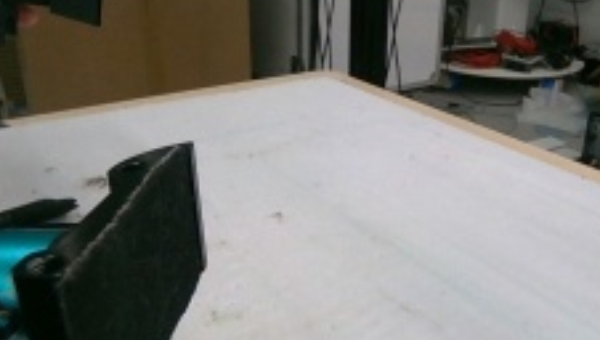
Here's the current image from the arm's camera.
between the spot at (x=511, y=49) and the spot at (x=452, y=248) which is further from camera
I'd go with the spot at (x=511, y=49).

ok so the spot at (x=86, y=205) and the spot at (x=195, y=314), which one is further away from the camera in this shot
The spot at (x=86, y=205) is farther.

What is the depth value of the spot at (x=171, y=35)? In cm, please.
202.2 centimeters from the camera.

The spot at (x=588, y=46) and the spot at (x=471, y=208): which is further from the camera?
The spot at (x=588, y=46), by depth.

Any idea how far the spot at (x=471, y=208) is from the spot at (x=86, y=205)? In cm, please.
I get 28.6 centimeters.

